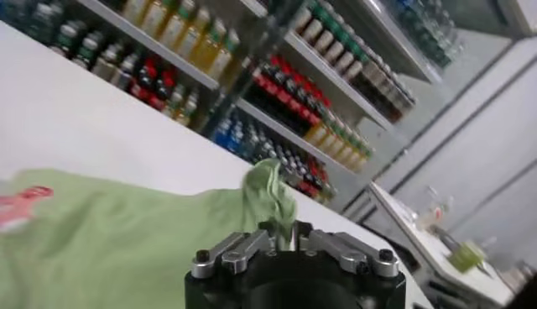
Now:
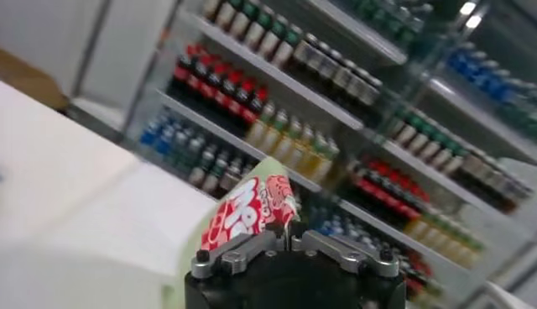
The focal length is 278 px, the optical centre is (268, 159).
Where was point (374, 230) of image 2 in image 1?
[277, 136]
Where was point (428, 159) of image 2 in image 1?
[333, 61]
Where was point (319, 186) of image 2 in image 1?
[216, 82]
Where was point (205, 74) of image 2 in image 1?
out of view
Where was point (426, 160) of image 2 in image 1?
[331, 62]
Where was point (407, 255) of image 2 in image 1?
[307, 163]
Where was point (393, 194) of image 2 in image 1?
[296, 97]
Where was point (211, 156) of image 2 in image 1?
[73, 33]
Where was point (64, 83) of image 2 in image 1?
out of view
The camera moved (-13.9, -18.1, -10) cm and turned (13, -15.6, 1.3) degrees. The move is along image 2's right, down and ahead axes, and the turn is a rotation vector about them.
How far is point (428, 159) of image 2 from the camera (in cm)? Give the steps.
In image 1: (333, 61)
Lens distortion: small
Corrected for the turn = (333, 61) rotated by (-13, 15.6, -1.3) degrees = (413, 119)
Parallax in y = 119 - 159 = -40 px
Pixels from centre = 119 - 159 = -40 px
Depth = (focal length × move down - pixels from centre × move ahead) / parallax = (278 × (-18.1) - (-40) × (-10)) / (-40) = (-5031.8 - 400) / (-40) = -5431.8 / (-40) = 135.8 cm
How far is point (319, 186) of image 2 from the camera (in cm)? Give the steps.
In image 1: (216, 82)
Lens distortion: small
Corrected for the turn = (216, 82) rotated by (-13, 15.6, -1.3) degrees = (292, 148)
Parallax in y = 148 - 186 = -38 px
Pixels from centre = 148 - 159 = -11 px
Depth = (focal length × move down - pixels from centre × move ahead) / parallax = (278 × (-18.1) - (-11) × (-10)) / (-38) = (-5031.8 - 110) / (-38) = -5141.8 / (-38) = 135.3 cm
